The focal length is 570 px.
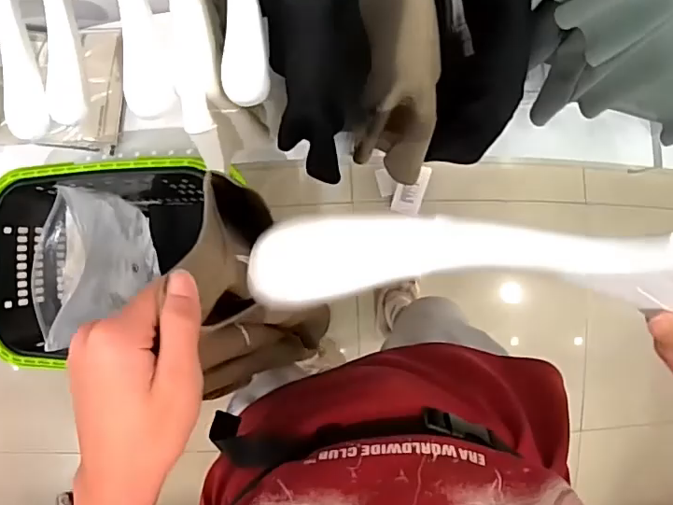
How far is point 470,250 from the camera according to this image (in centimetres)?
30.6

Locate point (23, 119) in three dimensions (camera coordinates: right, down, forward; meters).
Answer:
(-0.362, -0.174, 0.592)

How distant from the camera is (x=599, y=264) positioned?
0.286m

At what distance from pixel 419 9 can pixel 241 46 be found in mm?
186

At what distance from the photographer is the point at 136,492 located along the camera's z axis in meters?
0.261

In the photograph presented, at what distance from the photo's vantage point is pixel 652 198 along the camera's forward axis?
4.897 ft

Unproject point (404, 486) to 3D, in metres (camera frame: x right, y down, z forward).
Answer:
(0.040, 0.131, 0.303)

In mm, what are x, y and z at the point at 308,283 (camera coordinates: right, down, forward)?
(-15, 17, 317)

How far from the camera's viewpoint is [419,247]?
0.309 meters

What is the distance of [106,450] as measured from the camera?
0.841ft

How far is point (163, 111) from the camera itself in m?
0.596

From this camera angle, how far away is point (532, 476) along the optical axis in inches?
12.38

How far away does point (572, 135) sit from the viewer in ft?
4.230
